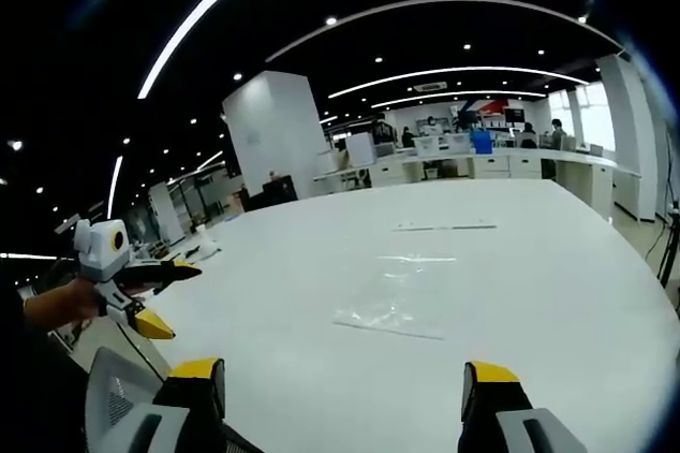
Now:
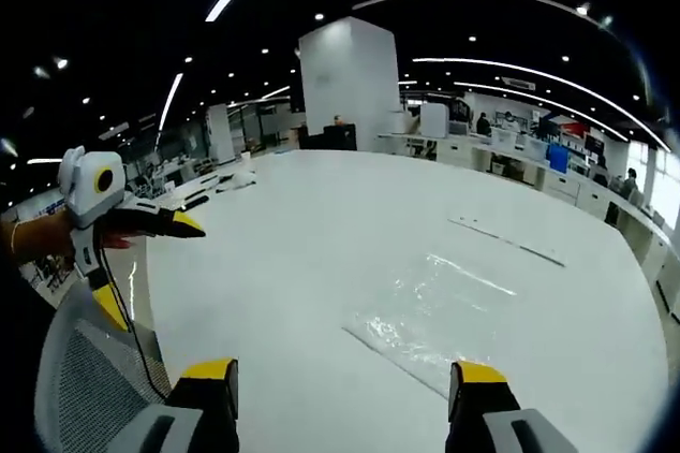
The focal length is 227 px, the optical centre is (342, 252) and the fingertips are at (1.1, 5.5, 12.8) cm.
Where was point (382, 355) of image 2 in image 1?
[370, 329]
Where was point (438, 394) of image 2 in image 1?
[425, 338]
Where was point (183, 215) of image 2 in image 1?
[182, 262]
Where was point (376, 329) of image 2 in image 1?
[359, 315]
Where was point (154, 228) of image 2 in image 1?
[160, 276]
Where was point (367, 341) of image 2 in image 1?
[355, 324]
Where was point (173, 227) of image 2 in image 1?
[176, 271]
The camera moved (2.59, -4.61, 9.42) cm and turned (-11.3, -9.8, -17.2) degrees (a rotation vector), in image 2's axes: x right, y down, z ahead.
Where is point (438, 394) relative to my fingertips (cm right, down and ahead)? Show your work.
In image 1: (425, 338)
Lens distortion: too large to triangulate
Depth by eye ≈ 17.6 cm
Right of the camera ≈ 9.4 cm
Down from the camera ≈ 14.0 cm
Offset = (right, down, depth) - fingertips = (9.4, 14.0, 17.6) - (1.1, 5.5, 12.8) = (8.3, 8.5, 4.8) cm
Between the fingers? no
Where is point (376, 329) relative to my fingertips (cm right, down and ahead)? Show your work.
In image 1: (359, 315)
Lens distortion: small
Without the rotation = (359, 315) rotated by (11.3, 9.8, 17.2) degrees = (384, 278)
Parallax in y = 278 - 329 = -51 px
Pixels from centre = 278 - 252 = 26 px
Depth = (focal length * move down - pixels from centre * move ahead) / parallax = (227 * (-4.61) - 26 * 9.42) / (-51) = (-1046.47 - 244.92) / (-51) = -1291.39 / (-51) = 25.3 cm
Right of the camera ≈ 4.1 cm
Down from the camera ≈ 9.1 cm
Offset = (right, down, depth) - fingertips = (4.1, 9.1, 25.3) - (1.1, 5.5, 12.8) = (3.0, 3.6, 12.5) cm
Between the fingers? no
